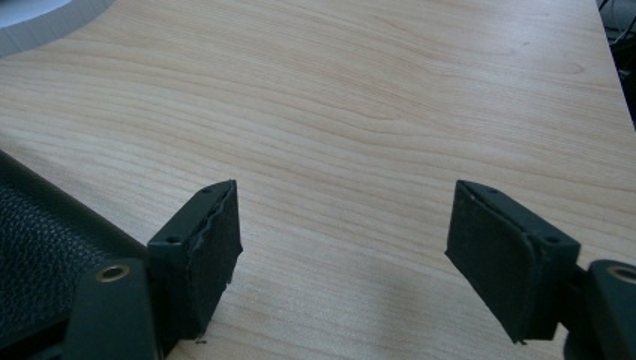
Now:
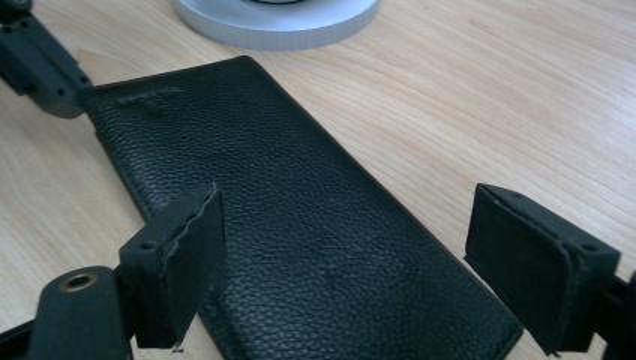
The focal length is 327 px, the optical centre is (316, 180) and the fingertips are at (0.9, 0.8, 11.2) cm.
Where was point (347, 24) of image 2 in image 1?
[65, 13]
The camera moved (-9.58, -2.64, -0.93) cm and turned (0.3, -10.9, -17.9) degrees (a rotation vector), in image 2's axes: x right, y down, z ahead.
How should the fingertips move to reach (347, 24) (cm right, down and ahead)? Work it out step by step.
Match in image 1: (65, 13)
Lens distortion: small
Corrected for the turn = (65, 13) rotated by (-0.3, 10.9, 17.9) degrees = (206, -21)
Disparity in x = 206 - 347 = -141 px
Pixels from centre = 206 - 316 = -110 px
Depth = (focal length × move right - pixels from centre × move ahead) / disparity = (327 × (-9.58) - (-110) × (-0.93)) / (-141) = (-3132.66 - 102.3) / (-141) = -3234.96 / (-141) = 22.9 cm
Right of the camera = (x - centre x) × depth / focal length = (347 - 316) × 22.9 / 327 = 2.2 cm
Down from the camera = (y - centre y) × depth / focal length = (24 - 180) × 22.9 / 327 = -10.9 cm
Offset = (right, down, depth) - fingertips = (2.2, -10.9, 22.9) - (0.9, 0.8, 11.2) = (1.3, -11.7, 11.7) cm
Would closing now pinch that exact spot? no
